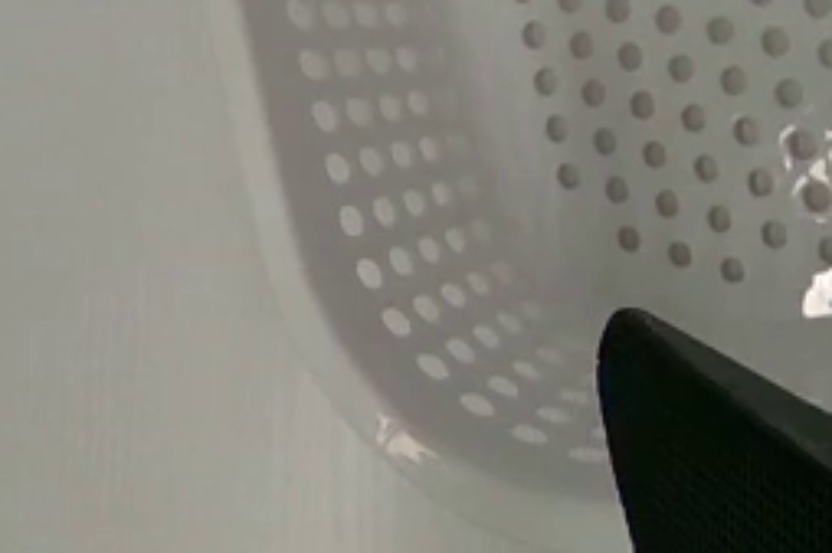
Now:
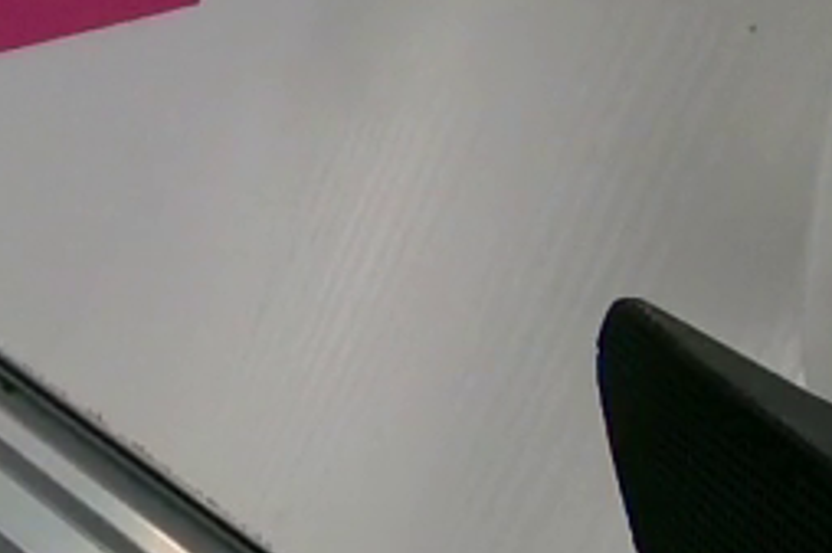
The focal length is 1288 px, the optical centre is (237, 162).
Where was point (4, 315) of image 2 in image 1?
out of view
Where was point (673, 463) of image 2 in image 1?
on the gripper
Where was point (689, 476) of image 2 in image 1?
on the gripper
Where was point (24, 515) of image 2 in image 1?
out of view
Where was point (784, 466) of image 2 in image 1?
on the gripper
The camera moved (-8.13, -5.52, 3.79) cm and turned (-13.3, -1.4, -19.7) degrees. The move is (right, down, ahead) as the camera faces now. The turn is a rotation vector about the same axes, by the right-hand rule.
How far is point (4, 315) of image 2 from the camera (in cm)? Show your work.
Match in image 1: out of view, so can't triangulate
Depth ≈ 43.8 cm
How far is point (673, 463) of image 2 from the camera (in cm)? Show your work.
Match in image 1: it moves with the camera, so can't triangulate
Depth ≈ 12.4 cm
